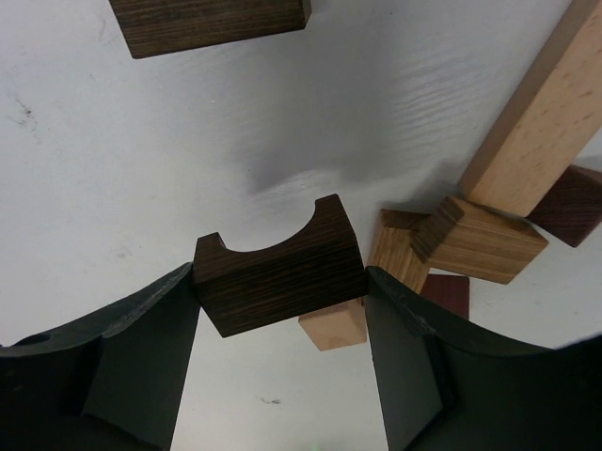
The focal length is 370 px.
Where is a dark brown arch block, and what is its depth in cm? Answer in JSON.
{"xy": [247, 290], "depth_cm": 13.1}
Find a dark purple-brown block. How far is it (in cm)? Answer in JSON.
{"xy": [569, 211], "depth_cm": 16.1}
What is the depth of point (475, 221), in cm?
15.2
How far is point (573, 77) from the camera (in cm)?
12.7
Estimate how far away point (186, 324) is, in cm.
12.7
